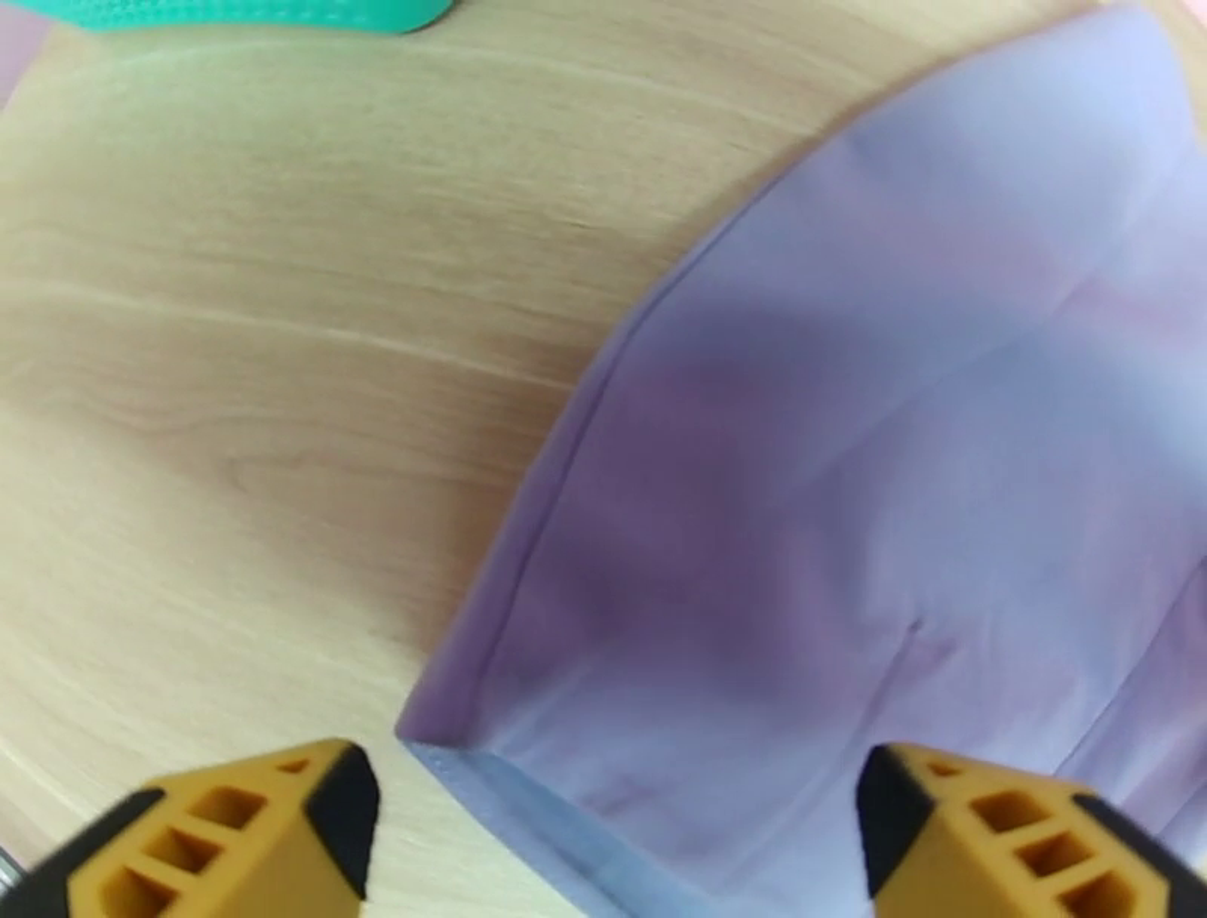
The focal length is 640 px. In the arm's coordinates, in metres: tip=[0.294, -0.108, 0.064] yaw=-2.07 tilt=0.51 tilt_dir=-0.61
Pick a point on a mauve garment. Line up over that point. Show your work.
Mauve garment: at (869, 489)
Going straight down, the gripper lands at: (602, 681)
Error right in the image ≈ 0.067 m
Error up in the image ≈ 0.047 m
Image right, in the arm's axes = (cos(yaw), sin(yaw)) = (cos(-2.07), sin(-2.07)) = (-0.479, -0.878)
Image up, in the arm's axes = (-sin(yaw), cos(yaw)) = (0.878, -0.479)
Move = error right × image right + error up × image up = 0.067 × (-0.479, -0.878) + 0.047 × (0.878, -0.479) = (0.009, -0.081) m
Goal = tip + move = (0.294, -0.108) + (0.009, -0.081) = (0.303, -0.189) m
Distance to move = √(0.009² + (-0.081)²) = 0.081 m
Lined up before moving (within 0.02 m)? 0.081 ≥ 0.02, so no
